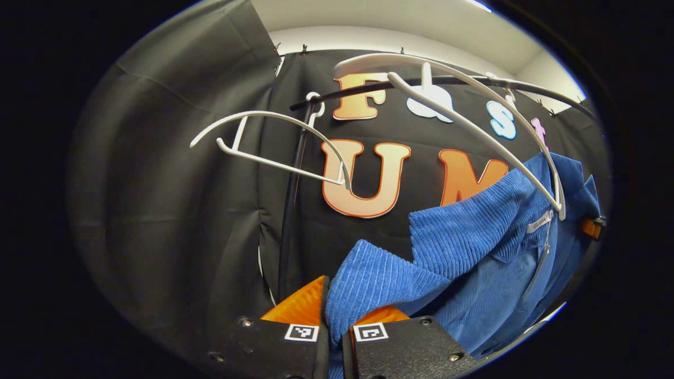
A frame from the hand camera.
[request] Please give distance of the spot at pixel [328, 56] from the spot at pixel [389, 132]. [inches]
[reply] Best guess: 25.8 inches.
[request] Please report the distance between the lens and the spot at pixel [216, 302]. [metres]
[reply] It's 0.386 metres away.
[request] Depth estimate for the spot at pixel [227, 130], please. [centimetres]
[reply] About 52.4 centimetres from the camera.
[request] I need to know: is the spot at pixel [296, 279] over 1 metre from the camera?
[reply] no
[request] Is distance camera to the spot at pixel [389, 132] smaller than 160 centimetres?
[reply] yes
